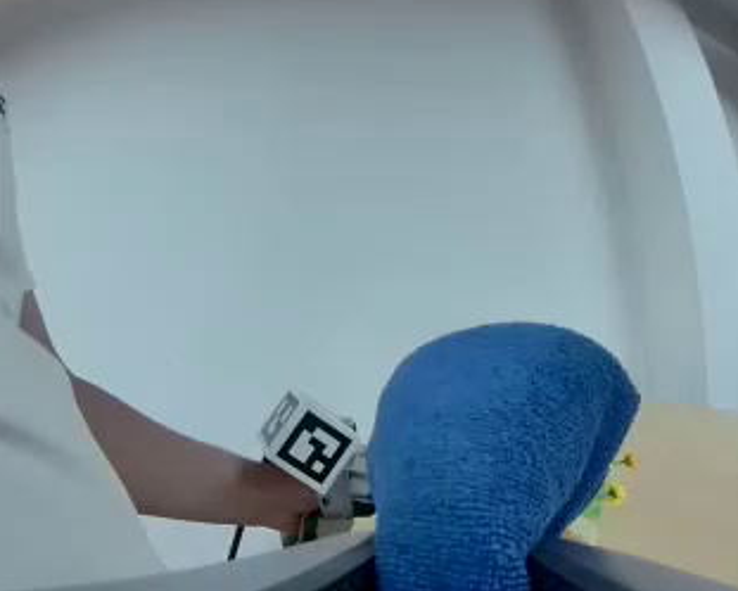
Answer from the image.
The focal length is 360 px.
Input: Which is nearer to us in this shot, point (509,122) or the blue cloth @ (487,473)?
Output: the blue cloth @ (487,473)
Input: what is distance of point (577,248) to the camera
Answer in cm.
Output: about 113 cm
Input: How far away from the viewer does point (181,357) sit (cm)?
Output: about 91 cm
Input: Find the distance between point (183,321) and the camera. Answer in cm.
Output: about 93 cm
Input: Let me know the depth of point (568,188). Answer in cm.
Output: about 115 cm
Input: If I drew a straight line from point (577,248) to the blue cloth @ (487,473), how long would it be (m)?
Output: about 1.28 m
